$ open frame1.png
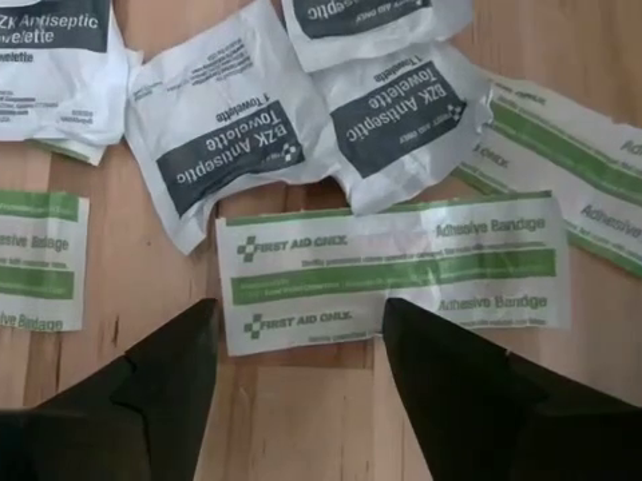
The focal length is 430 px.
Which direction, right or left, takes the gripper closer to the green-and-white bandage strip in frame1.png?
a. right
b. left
a. right
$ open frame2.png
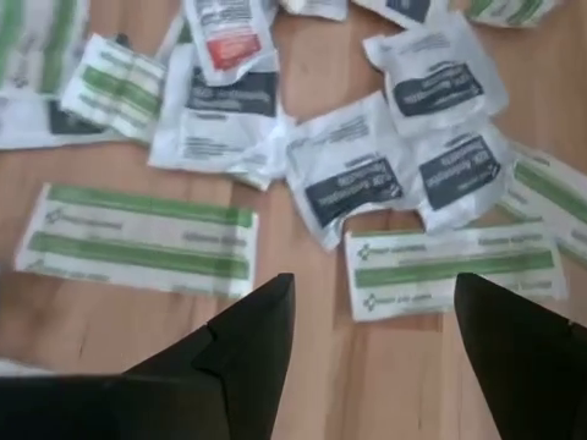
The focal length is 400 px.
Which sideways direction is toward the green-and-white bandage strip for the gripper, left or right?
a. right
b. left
b. left
